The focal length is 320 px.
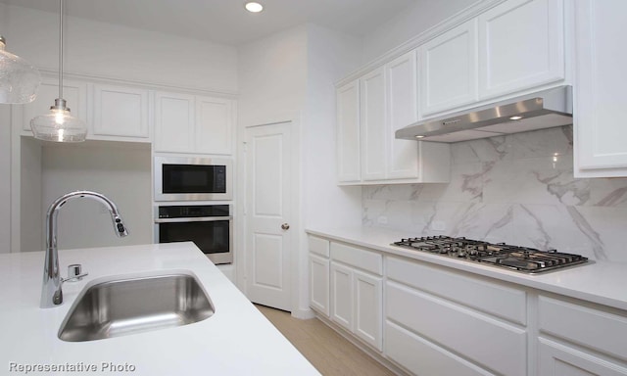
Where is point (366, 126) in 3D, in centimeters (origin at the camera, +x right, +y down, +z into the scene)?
(48, -55, 290)

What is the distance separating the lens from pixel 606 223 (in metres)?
1.65

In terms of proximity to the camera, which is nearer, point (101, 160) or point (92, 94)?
point (92, 94)

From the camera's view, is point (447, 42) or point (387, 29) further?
point (387, 29)

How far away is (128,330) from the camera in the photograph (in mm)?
1314

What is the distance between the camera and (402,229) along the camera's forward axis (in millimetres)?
2961

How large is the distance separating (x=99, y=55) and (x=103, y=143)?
2.89ft

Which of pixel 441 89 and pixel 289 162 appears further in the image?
pixel 289 162

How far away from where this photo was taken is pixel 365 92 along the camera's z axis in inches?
114

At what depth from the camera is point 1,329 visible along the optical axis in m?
0.92

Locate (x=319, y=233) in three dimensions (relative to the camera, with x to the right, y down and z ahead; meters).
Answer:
(0.06, 0.42, 2.97)

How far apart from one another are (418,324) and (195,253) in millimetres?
1414

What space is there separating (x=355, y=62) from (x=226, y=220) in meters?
2.26

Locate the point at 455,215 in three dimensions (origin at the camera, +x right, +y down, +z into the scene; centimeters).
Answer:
(108, 21, 247)

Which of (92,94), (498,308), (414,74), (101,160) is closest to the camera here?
(498,308)

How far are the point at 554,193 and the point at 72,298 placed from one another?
7.83ft

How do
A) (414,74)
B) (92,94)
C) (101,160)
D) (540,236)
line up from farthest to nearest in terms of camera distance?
(101,160)
(92,94)
(414,74)
(540,236)

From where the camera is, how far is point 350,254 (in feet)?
8.36

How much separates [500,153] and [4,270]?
289cm

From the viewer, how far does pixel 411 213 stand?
9.39 feet

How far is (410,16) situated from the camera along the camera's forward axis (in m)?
2.96

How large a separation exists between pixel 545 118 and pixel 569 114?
0.48 feet

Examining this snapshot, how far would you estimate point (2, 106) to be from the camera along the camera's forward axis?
286cm
